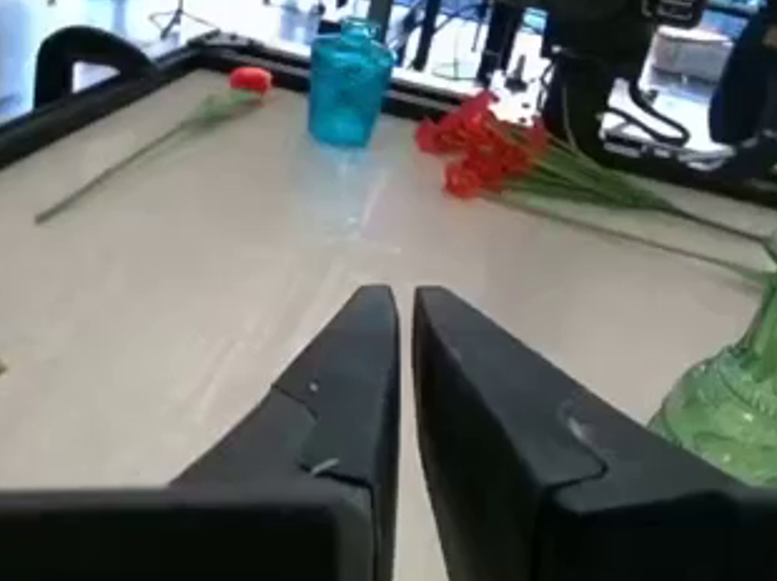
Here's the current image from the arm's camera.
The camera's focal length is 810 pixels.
Input: For a person standing opposite the camera and facing it, which side of the blue vase at (352, 61) is the green vase at (763, 411) on from their point of view, left or right?
Output: left
Input: After rotating the frame by 180°, which direction from the green vase at (763, 411), left or right, would you look to find the blue vase at (352, 61)?
Output: right
Input: Under the rule 'ignore the blue vase at (352, 61) unless it is the farther of it and the green vase at (763, 411) from the lens', is the blue vase at (352, 61) ignored?
Output: no
Input: Advising a photographer using on-camera flash on two matching objects: which risks being underexposed, the blue vase at (352, 61) or the green vase at (763, 411)?
Output: the blue vase
